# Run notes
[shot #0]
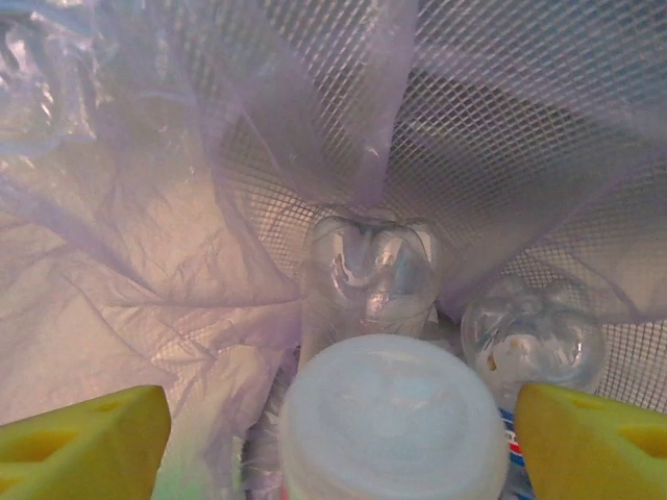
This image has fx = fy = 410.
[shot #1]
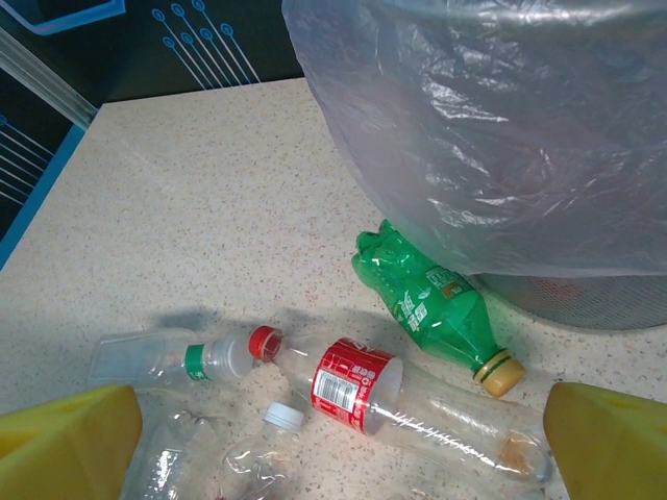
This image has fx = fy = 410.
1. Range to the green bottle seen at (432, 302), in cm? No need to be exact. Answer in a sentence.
The range from the camera to the green bottle seen at (432, 302) is 29 centimetres.
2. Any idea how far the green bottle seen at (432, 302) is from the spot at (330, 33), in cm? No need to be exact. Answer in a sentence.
The direct distance between the green bottle seen at (432, 302) and the spot at (330, 33) works out to 20 centimetres.
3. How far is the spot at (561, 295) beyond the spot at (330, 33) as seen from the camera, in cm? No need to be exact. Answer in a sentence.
The spot at (561, 295) sits deeper in the scene than the spot at (330, 33), by 11 centimetres.
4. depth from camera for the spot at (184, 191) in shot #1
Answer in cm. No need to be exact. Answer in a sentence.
The estimated depth of the spot at (184, 191) in shot #1 from the camera is 56 centimetres.
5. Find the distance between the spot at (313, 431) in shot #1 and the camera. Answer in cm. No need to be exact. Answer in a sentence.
The distance between the lens and the spot at (313, 431) in shot #1 is 34 centimetres.
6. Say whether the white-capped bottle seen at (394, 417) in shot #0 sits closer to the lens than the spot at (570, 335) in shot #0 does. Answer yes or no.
yes
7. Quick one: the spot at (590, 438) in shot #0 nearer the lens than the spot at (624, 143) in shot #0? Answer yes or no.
yes
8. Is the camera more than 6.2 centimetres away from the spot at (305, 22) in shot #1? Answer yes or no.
yes
